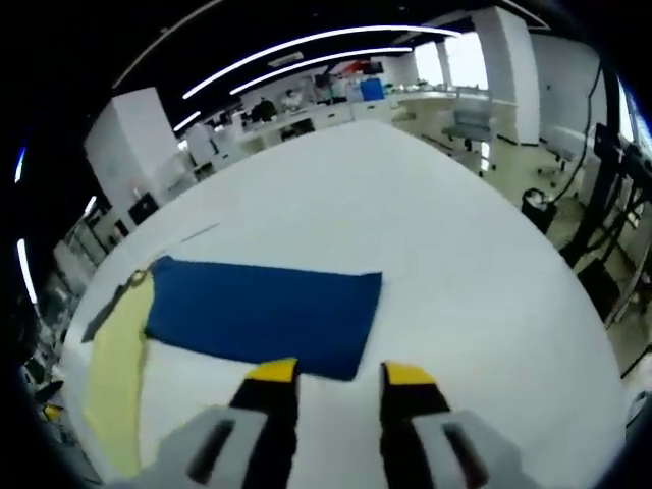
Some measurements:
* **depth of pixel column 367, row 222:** 23.8 cm
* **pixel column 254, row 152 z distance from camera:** 217.2 cm
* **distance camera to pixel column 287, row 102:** 434.6 cm
